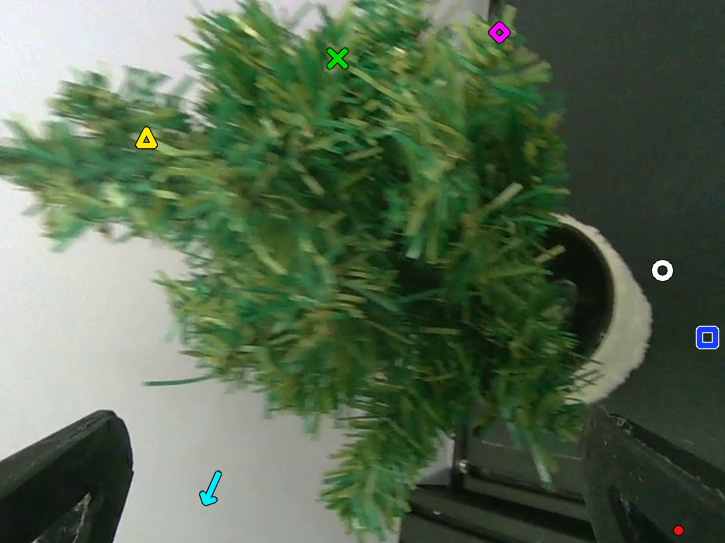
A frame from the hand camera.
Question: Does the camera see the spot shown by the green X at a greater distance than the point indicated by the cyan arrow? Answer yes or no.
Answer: no

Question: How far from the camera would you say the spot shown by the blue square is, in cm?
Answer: 26.4 cm

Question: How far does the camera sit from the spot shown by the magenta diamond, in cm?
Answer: 14.0 cm

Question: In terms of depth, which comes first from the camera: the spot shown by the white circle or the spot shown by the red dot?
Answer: the spot shown by the red dot

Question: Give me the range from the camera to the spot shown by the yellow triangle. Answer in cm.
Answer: 13.1 cm

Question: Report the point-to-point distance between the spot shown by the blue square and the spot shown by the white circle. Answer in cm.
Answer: 4.5 cm

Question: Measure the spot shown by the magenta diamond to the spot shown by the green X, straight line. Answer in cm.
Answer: 5.0 cm

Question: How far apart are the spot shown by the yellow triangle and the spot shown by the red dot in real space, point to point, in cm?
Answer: 14.1 cm

